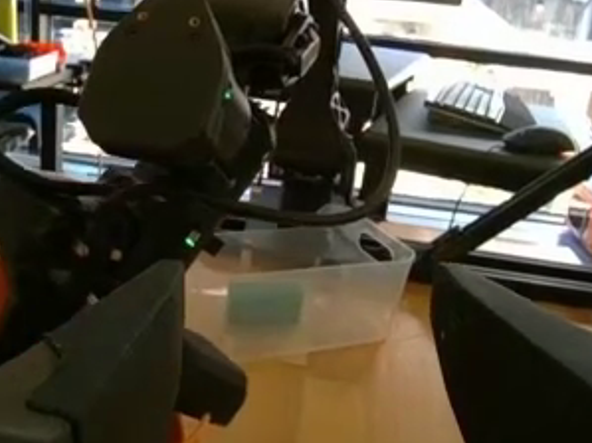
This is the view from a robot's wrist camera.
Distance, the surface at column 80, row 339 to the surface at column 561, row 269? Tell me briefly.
Roughly 0.752 m.
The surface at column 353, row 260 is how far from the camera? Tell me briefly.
0.637 m or so.
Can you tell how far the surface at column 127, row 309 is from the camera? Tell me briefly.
About 0.085 m.
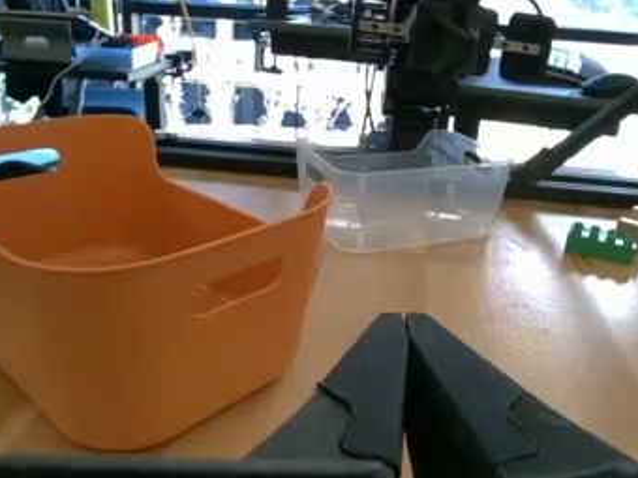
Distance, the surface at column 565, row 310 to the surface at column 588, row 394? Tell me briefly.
Roughly 0.114 m.
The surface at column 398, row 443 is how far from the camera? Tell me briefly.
0.063 m or so.
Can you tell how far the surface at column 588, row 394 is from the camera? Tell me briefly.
About 0.394 m.
